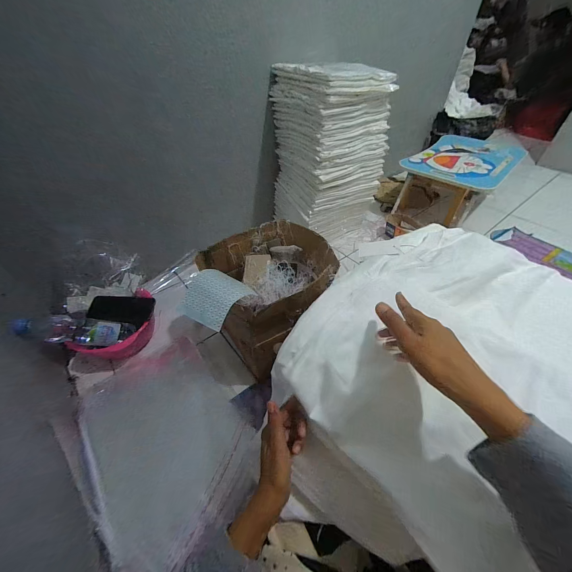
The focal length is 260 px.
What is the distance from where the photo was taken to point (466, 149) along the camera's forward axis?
126.4 centimetres

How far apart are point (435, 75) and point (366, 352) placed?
6.471ft

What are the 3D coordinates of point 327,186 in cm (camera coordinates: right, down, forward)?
(15.7, -37.1, 95.9)

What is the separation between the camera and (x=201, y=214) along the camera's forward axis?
3.420 ft

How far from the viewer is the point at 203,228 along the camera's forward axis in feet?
3.54

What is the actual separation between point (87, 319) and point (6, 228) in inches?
11.11

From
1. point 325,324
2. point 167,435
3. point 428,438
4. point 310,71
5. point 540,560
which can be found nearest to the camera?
point 540,560

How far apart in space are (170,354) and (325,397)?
21.91 inches

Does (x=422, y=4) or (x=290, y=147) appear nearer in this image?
(x=290, y=147)

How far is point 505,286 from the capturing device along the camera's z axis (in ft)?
1.41

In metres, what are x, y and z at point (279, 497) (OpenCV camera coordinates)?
(-0.008, 0.260, 0.315)

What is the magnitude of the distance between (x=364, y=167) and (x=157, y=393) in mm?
1045

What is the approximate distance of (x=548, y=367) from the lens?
0.32 m

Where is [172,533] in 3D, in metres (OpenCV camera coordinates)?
(-0.208, 0.456, 0.471)

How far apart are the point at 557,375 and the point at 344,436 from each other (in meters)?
0.27

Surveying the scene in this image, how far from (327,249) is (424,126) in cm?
164.2

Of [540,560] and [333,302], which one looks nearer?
[540,560]

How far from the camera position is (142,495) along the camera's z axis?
0.50 m

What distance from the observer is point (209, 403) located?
643 millimetres

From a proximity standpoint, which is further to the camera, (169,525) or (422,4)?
(422,4)

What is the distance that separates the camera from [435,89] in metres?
1.59

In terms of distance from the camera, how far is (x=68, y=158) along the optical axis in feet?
1.84

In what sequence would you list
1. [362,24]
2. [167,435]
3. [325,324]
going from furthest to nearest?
[362,24]
[167,435]
[325,324]
